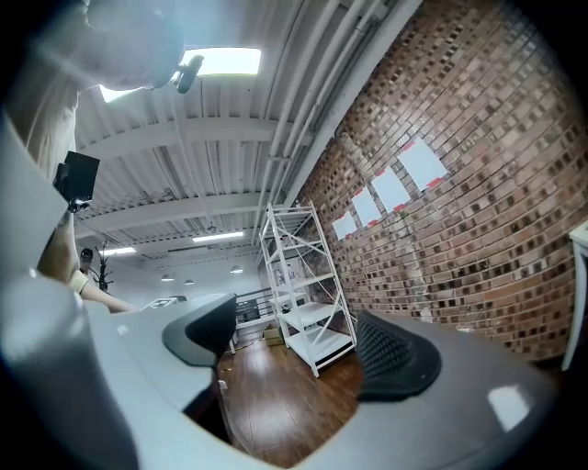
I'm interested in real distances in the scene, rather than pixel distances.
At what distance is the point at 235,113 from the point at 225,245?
4.296 metres

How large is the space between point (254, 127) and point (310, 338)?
2.779m

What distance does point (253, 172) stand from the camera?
2316mm

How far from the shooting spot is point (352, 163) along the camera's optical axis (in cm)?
116.2

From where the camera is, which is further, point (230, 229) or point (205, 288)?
point (205, 288)

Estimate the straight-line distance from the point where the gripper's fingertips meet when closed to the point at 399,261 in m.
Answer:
1.103

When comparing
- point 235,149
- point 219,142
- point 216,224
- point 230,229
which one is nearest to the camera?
point 219,142

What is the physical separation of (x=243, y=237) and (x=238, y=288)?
215.0cm

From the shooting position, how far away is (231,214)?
132.40 inches

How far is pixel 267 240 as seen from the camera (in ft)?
15.083

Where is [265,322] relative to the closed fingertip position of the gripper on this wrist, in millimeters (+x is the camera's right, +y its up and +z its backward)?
(-882, -2752, -3560)

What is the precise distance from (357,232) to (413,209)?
544 mm

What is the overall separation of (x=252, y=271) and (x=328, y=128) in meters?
5.390

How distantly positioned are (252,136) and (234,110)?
413 millimetres

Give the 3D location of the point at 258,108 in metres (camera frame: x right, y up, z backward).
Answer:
(-0.435, 1.453, -1.338)

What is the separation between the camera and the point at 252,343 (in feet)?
7.281

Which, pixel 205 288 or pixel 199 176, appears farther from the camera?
pixel 205 288

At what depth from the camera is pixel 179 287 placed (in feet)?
14.176

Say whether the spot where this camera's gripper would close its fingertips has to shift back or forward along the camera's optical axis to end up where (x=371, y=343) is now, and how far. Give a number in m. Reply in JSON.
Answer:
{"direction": "back", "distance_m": 0.036}

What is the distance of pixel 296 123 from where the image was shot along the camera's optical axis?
126.8 centimetres

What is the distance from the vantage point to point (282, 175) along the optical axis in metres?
2.190

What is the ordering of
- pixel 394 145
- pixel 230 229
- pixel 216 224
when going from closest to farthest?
pixel 394 145
pixel 216 224
pixel 230 229

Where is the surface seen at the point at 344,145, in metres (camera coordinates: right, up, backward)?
(0.489, 0.817, -1.194)

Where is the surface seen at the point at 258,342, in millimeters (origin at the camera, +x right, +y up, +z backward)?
(-698, -2200, -2205)

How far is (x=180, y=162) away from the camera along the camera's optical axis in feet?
5.250

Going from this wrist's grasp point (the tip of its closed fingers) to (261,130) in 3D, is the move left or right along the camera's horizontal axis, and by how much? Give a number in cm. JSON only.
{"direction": "left", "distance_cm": 37.0}
